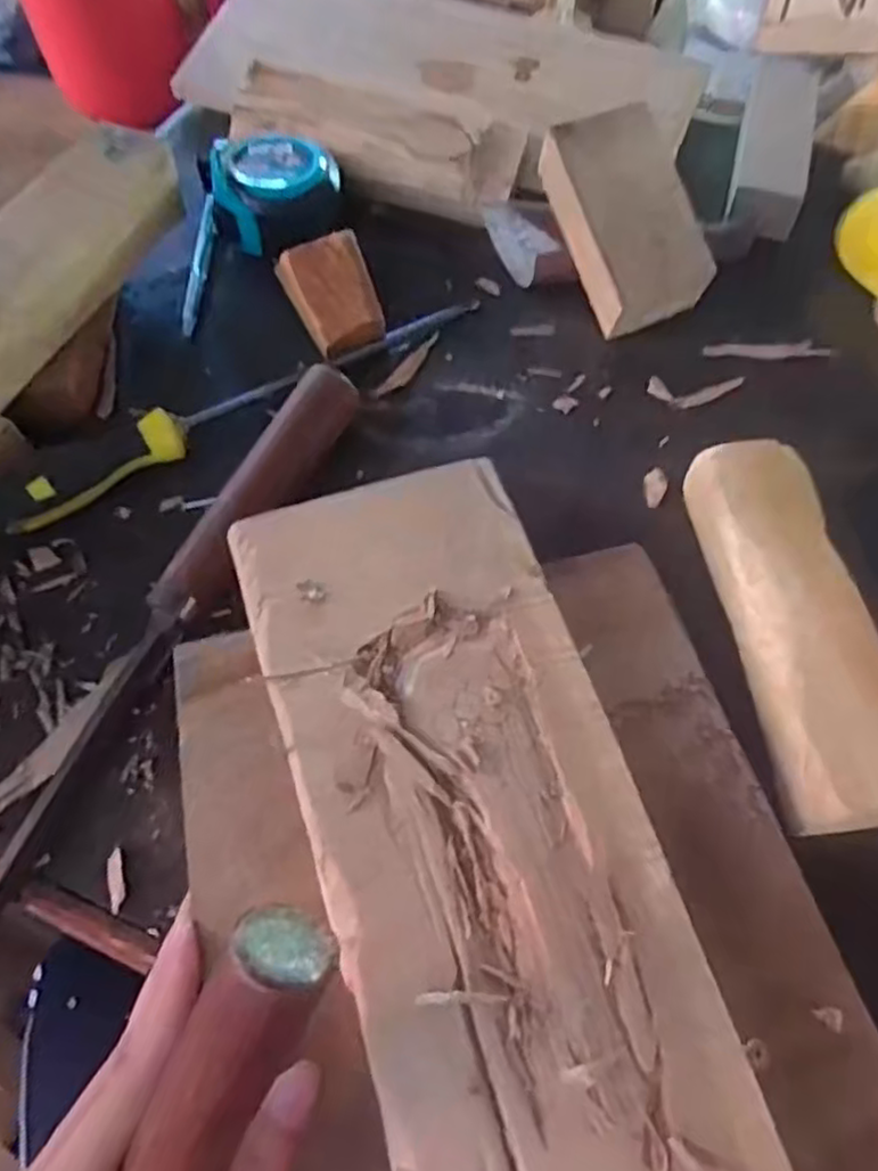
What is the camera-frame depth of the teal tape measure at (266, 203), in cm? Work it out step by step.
Edge pixels: (209, 195), (342, 195)
Real span across the view ≈ 8.0 cm
Span in pixels = 342 − 209 = 133 px
Focal length ≈ 760 px
Distance from the camera = focal length × real span / span in pixels = 760 × 8.0 / 133 = 45.7 cm
